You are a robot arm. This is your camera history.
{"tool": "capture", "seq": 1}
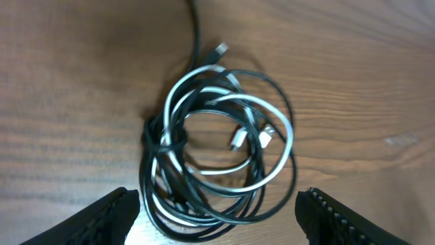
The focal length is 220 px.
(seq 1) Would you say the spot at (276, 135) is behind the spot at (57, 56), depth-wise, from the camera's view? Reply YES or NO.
YES

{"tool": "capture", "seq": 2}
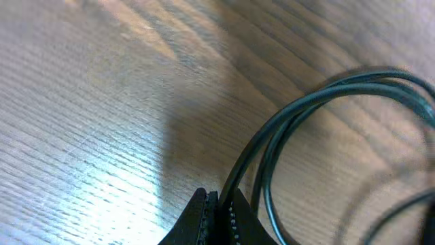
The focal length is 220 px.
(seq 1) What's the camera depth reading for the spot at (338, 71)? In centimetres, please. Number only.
28.7

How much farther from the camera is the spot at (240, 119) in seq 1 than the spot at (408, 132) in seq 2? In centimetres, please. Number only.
7.1

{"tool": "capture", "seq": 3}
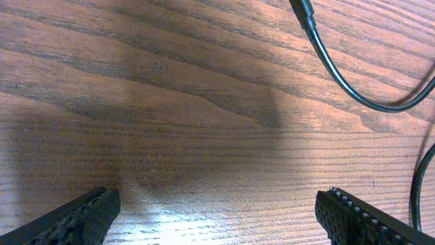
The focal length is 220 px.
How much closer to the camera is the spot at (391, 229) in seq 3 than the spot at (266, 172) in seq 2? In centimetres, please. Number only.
7.1

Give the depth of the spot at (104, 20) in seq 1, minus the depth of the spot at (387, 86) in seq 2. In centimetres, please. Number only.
3.8

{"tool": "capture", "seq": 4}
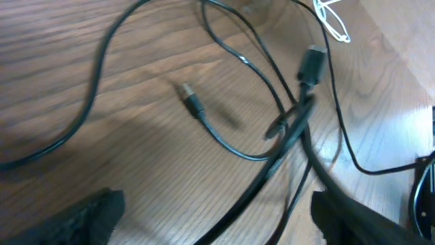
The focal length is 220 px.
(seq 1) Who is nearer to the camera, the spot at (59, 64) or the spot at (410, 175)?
spot at (59, 64)

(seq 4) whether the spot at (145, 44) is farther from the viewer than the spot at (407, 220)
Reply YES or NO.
NO

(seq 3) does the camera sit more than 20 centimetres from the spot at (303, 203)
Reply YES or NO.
NO

